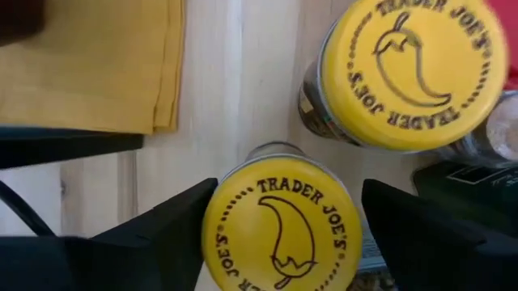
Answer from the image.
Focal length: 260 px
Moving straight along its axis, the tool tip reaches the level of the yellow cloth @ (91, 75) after 9 cm.
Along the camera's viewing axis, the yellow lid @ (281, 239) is 8 cm out.
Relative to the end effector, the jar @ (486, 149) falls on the right.
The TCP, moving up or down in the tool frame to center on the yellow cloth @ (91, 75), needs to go 4 cm up.
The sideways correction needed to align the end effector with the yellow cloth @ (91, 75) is 13 cm to the left.
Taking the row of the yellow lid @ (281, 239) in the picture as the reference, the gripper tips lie above it.
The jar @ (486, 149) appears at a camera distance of 12 cm.
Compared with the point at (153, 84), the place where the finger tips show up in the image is lower.
